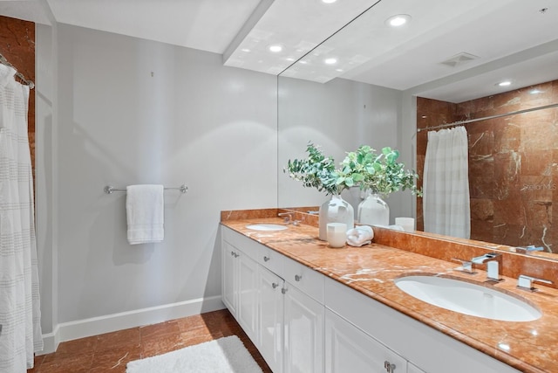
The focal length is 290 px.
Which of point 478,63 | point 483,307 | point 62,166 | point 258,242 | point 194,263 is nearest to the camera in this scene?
point 483,307

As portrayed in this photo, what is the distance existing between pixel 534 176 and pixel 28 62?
2.99 meters

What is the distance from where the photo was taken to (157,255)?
2539 mm

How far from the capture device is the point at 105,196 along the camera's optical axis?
238 centimetres

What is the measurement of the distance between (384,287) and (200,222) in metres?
1.98

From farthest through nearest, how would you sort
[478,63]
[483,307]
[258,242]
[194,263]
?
[194,263], [258,242], [478,63], [483,307]

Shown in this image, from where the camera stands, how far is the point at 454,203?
1.42 metres

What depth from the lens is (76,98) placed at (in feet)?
7.45

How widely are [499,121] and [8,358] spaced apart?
263cm

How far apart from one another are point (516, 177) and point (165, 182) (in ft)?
7.79

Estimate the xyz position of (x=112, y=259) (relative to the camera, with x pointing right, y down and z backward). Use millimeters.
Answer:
(-1360, 589, -2402)

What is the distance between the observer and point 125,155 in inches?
95.5

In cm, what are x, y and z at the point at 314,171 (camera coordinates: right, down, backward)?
(24, -10, -201)

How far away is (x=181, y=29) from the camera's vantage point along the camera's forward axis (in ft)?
7.62

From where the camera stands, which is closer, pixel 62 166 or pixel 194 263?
pixel 62 166

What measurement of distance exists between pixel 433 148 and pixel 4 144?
90.6 inches

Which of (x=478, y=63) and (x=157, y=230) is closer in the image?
(x=478, y=63)

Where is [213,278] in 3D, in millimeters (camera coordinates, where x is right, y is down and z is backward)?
(-616, 857, -2760)

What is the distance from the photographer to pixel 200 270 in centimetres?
271

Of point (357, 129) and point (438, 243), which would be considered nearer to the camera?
point (438, 243)

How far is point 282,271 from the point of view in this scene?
161 centimetres

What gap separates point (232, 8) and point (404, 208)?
5.71 feet

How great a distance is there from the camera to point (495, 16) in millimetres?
1230
